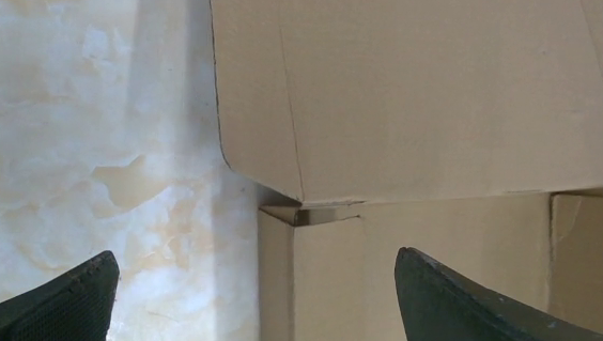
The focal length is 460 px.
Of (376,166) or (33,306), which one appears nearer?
(33,306)

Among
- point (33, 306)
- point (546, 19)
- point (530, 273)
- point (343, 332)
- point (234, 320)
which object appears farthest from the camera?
point (530, 273)

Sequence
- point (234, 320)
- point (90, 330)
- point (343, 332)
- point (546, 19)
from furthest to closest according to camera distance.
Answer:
point (546, 19), point (234, 320), point (343, 332), point (90, 330)

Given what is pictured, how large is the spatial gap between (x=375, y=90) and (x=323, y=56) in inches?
1.45

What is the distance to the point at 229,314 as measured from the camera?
0.948 feet

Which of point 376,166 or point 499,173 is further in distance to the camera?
point 499,173

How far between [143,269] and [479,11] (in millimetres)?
279

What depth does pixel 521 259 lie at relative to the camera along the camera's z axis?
38.7 centimetres

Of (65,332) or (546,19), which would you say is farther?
(546,19)

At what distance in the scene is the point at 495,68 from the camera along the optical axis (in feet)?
1.053

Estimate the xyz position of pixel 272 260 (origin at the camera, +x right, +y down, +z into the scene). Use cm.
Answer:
(-1.8, 5.2, 26.7)

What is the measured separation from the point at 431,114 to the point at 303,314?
143 mm

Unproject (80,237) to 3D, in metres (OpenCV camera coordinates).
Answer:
(-0.126, 0.038, 0.250)

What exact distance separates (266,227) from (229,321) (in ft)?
0.228

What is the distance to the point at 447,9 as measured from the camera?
0.322m

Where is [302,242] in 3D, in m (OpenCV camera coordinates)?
(0.000, 0.037, 0.238)

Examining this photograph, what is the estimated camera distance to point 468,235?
364mm

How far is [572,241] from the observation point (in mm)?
382

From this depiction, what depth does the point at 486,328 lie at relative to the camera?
9.2 centimetres

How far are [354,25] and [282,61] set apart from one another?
59 millimetres

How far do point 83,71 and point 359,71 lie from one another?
6.16 inches

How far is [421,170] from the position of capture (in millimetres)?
276

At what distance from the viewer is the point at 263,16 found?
25.4 centimetres
